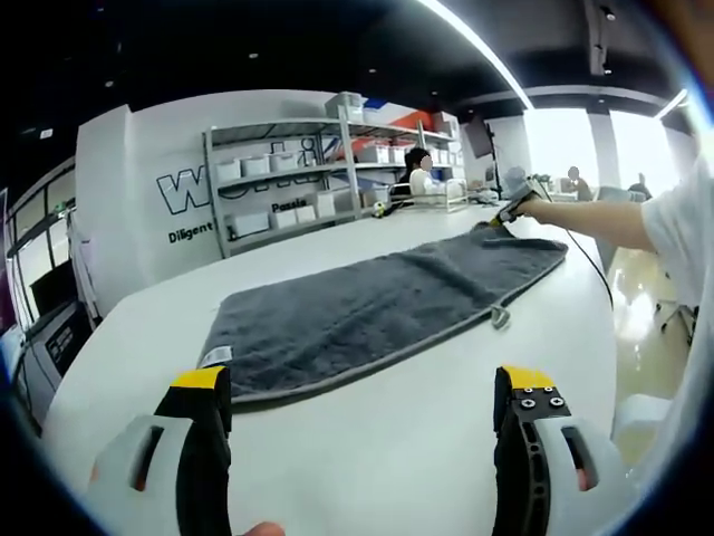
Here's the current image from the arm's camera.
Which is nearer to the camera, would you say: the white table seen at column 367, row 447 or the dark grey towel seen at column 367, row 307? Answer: It looks like the white table is nearer.
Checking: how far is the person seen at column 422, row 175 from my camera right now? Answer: 1.275 meters.
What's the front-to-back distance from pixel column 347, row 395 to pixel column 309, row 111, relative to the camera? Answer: Something like 2.505 meters.
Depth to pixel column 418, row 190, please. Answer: 1.275 meters or so.
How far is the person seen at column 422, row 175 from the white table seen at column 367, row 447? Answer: Roughly 1.368 meters.
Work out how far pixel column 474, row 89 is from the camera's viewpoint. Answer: It's 3.343 meters away.
